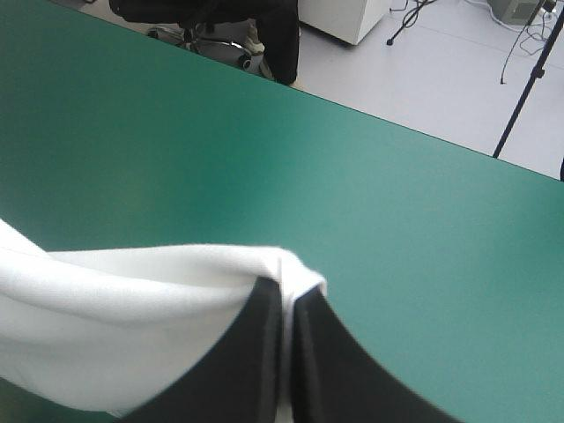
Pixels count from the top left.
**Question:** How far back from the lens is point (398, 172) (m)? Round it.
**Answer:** 0.67

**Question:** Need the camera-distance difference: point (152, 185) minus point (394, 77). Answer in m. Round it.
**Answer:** -1.37

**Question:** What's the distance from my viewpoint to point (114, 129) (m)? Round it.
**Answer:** 0.68

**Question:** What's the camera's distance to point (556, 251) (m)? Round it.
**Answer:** 0.61

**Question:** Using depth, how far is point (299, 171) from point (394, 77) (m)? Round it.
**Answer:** 1.50

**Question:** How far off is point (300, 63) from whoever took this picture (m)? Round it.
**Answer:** 2.00

